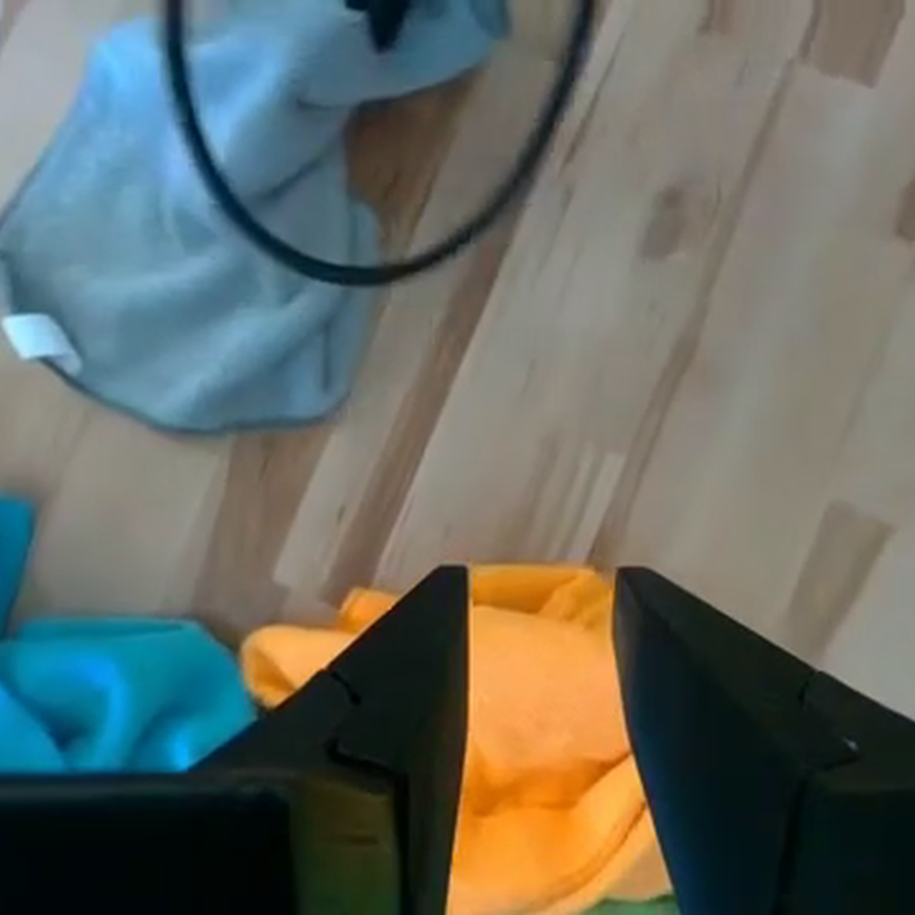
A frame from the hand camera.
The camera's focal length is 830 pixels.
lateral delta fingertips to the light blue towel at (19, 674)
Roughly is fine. 206 mm to the left
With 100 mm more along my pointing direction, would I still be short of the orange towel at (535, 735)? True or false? true
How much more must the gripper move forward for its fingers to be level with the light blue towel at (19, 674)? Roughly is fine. 199 mm
